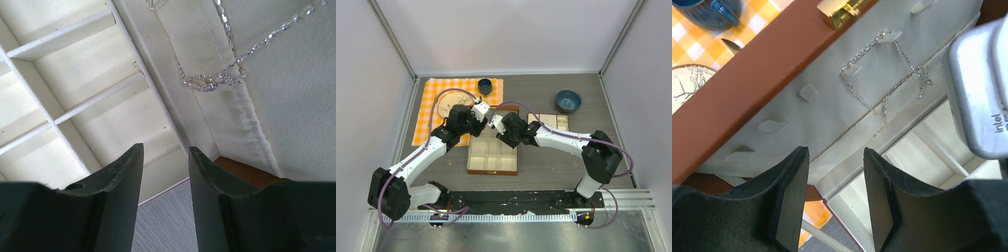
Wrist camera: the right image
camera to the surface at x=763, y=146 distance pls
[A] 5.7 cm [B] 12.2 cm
B

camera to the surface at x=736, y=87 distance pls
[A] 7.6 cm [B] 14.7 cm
A

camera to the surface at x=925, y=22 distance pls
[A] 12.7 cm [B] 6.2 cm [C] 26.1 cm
A

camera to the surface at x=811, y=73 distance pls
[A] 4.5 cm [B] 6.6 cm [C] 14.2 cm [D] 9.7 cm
D

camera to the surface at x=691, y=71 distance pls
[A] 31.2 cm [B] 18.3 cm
A

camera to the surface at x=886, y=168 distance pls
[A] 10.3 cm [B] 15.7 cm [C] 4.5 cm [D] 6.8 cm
A

